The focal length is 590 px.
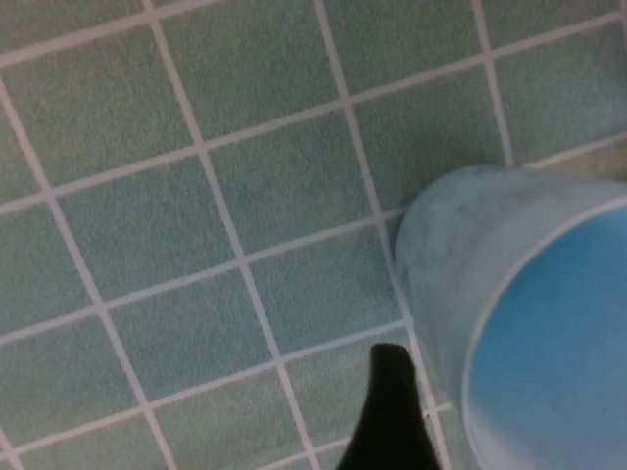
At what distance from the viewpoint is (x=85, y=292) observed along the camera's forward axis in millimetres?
191

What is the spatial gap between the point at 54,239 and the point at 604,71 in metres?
0.184

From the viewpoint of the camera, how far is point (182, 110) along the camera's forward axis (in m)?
0.182

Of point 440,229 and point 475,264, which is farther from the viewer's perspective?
point 440,229

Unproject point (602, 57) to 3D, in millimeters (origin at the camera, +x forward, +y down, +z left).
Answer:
(195, -60, -93)

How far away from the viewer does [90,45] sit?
0.574ft

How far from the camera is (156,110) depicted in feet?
0.595

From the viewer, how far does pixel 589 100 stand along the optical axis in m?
0.198

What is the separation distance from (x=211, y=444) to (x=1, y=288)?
0.283ft

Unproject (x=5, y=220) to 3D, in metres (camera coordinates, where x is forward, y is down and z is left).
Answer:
(0.183, -0.007, 0.094)

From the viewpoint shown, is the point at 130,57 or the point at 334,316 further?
the point at 334,316

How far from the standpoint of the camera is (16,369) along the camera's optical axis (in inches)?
7.65

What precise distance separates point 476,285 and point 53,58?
13.6 centimetres

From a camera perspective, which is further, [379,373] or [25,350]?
[25,350]

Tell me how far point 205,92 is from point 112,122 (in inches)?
1.15

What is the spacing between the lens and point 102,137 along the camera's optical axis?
0.181m

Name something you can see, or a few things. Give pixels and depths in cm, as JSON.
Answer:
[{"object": "cup wall", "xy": [441, 255], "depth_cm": 15.1}]

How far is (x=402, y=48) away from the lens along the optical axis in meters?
0.186
